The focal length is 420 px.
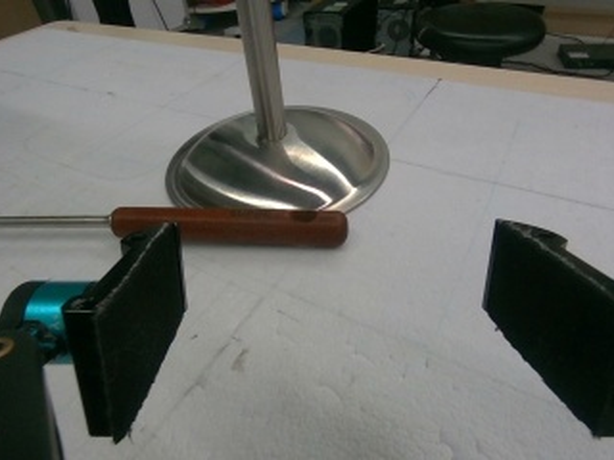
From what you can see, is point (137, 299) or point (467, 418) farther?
point (467, 418)

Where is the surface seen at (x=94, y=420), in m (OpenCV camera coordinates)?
(-0.034, 0.031, 0.065)

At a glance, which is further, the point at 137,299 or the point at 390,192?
the point at 390,192

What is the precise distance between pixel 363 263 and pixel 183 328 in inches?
3.50

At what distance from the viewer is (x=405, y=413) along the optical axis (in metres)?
0.148

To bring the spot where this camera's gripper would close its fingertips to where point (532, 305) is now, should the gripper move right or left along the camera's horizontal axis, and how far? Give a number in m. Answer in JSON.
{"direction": "right", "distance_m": 0.041}

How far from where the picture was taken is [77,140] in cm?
32.4

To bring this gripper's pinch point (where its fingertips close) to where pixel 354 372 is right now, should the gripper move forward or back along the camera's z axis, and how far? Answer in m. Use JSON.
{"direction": "forward", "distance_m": 0.048}

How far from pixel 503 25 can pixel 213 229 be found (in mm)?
1062

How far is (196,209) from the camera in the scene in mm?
216

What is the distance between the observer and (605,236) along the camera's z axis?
8.06 inches

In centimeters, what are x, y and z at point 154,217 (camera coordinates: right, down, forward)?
(-7.9, -0.6, 21.3)

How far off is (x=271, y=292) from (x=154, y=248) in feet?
0.377

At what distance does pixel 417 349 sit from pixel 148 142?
246mm

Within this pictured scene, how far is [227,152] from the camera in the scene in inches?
10.85

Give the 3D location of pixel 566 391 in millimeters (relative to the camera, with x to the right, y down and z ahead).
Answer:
(47, 30, 77)

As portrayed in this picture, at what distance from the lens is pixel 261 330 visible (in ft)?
0.585

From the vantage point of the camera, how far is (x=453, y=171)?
0.252m

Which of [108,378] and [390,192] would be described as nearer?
[108,378]

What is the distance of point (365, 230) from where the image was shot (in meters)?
0.220

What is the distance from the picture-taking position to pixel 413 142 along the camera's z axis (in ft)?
0.918

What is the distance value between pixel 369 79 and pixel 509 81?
11.2cm

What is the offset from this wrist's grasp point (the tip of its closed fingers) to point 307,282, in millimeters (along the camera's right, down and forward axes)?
(-4, 16, 84)

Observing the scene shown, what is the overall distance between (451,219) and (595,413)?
15.8 cm

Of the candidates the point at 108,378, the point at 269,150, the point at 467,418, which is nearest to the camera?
the point at 108,378

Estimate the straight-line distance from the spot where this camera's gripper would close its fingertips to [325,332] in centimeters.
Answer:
7.1

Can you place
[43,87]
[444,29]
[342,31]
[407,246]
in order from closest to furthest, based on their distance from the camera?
[407,246] < [43,87] < [444,29] < [342,31]
